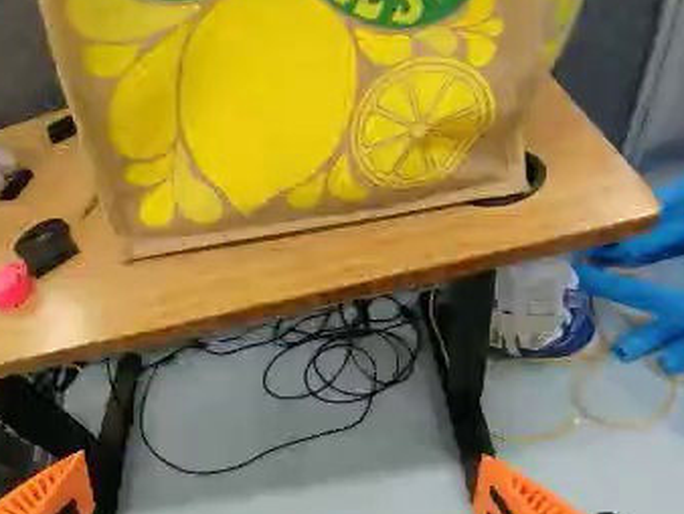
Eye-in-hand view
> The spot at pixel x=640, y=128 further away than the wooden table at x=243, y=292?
yes
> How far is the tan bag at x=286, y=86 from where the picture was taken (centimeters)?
~48.0 cm
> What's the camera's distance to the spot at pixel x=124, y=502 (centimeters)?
~100.2 cm
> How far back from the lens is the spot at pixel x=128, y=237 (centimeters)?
~52.3 cm
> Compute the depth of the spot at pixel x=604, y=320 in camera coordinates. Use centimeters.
~118.4 cm
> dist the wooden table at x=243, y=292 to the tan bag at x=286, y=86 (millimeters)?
~190 mm
